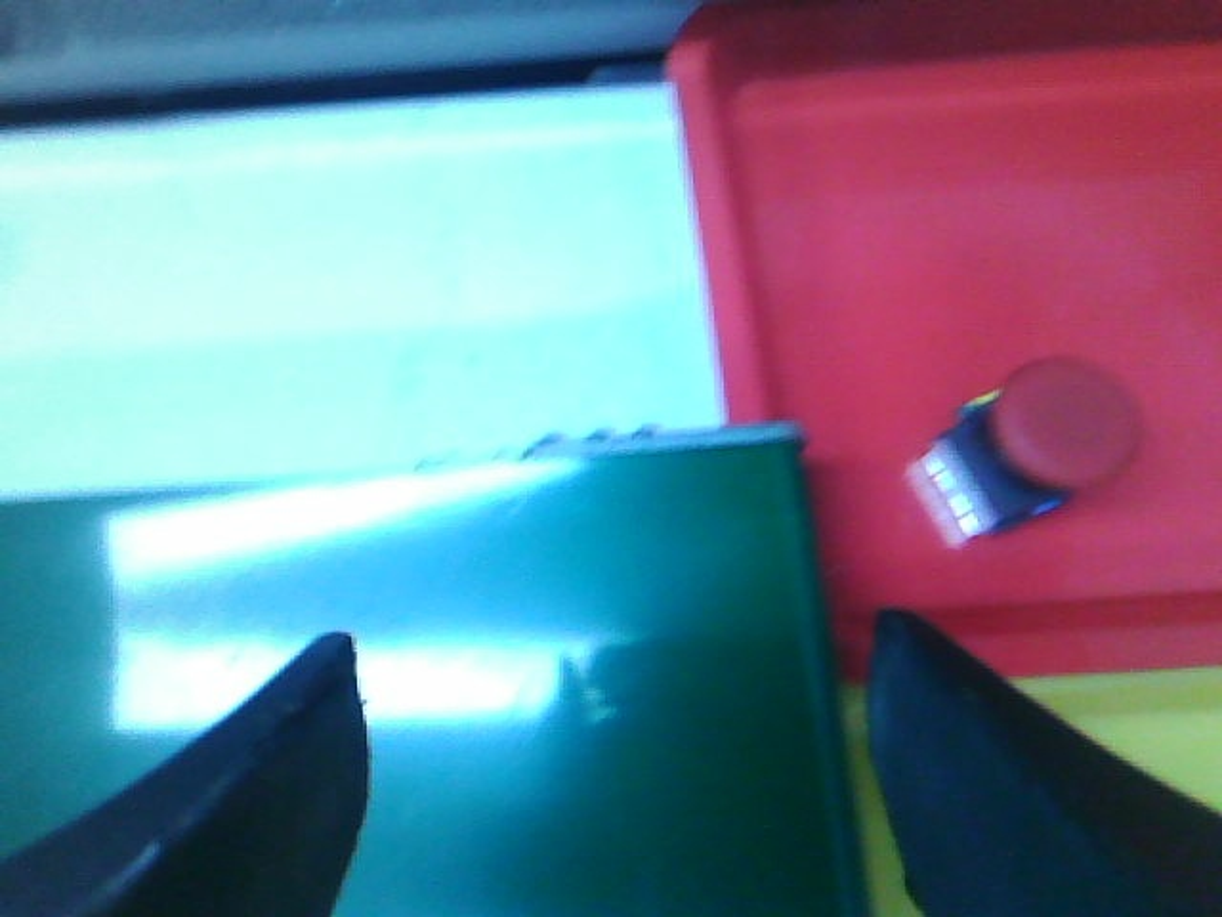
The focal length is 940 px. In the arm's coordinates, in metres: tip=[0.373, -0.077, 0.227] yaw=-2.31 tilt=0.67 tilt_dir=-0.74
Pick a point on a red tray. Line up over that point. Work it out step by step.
Red tray: at (951, 191)
Going straight down, the gripper lands at: (631, 717)
Gap right in the picture: about 0.127 m
Gap up in the picture: about 0.190 m
Picture right, in the arm's axes = (cos(yaw), sin(yaw)) = (cos(-2.31), sin(-2.31)) = (-0.674, -0.739)
Picture up, in the arm's axes = (-sin(yaw), cos(yaw)) = (0.739, -0.674)
Move = gap right * picture right + gap up * picture up = 0.127 * (-0.674, -0.739) + 0.190 * (0.739, -0.674) = (0.055, -0.222) m
New position = tip + move = (0.373, -0.077) + (0.055, -0.222) = (0.428, -0.299) m
Distance to move = sqrt(0.055^2 + (-0.222)^2) = 0.229 m
Lined up before the move (within 0.02 m)? 0.229 >= 0.02, so no
